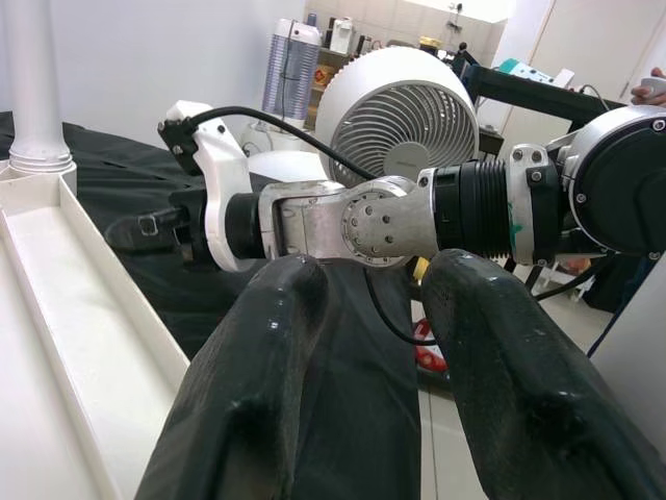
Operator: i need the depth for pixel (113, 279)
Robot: 0.30 m
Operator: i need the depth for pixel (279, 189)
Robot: 0.30 m
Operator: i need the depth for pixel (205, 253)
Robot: 0.32 m
